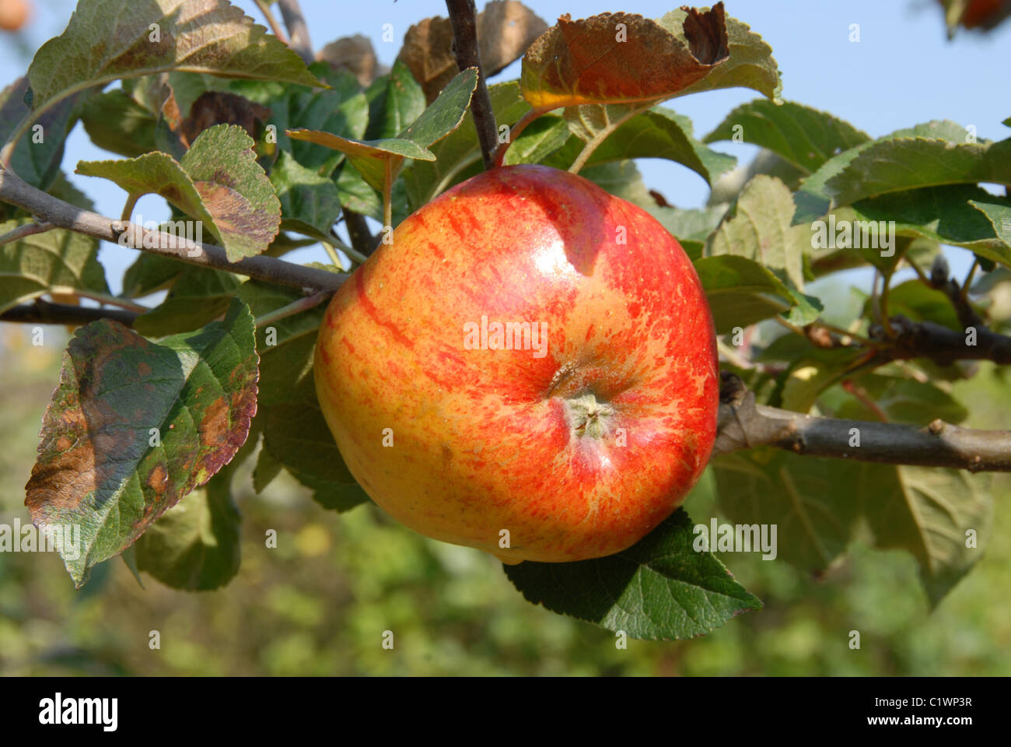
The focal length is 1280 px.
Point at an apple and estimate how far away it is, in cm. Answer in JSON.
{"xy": [524, 369], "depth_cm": 24.6}
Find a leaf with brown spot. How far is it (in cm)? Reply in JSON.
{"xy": [120, 440], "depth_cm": 25.0}
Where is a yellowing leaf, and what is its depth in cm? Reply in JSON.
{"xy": [620, 60], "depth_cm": 24.5}
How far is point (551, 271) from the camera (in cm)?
24.4
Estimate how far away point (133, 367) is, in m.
0.26
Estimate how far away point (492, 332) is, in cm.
24.1
